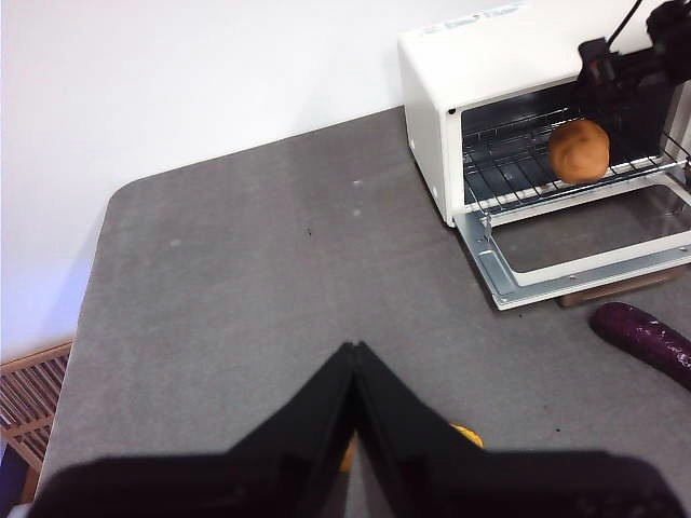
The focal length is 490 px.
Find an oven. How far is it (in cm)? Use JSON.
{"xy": [432, 120], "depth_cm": 56.7}
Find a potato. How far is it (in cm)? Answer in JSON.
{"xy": [580, 149], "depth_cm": 56.1}
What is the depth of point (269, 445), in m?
0.080
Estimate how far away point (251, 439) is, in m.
0.084
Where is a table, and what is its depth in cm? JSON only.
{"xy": [249, 281], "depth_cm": 67.3}
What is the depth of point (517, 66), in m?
0.532
